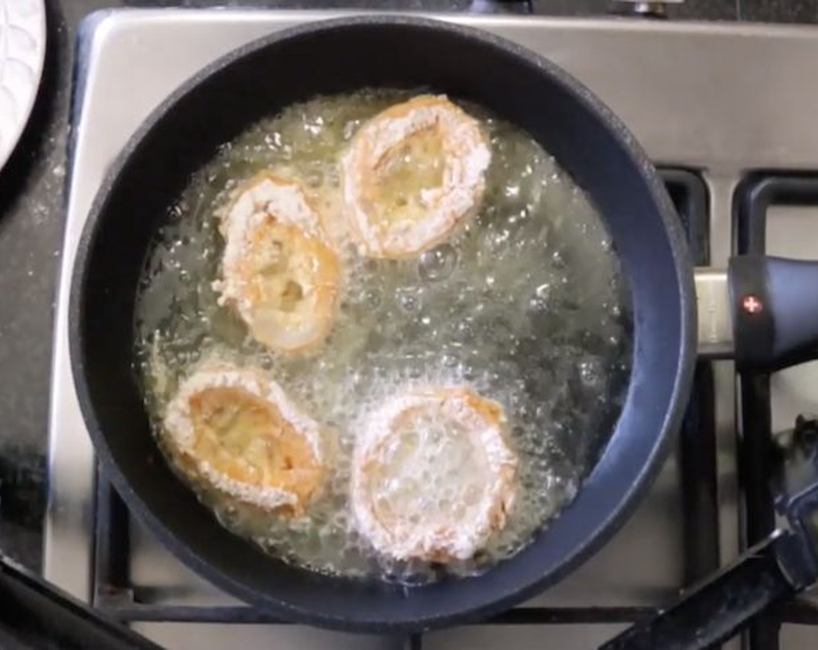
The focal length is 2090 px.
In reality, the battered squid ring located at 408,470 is 6.9cm wide.
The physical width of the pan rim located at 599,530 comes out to 24.2cm.
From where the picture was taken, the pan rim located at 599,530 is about 81.3cm away.
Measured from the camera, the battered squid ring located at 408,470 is 87.7cm away.
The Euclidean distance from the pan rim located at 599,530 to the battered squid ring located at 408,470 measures 10.0cm.
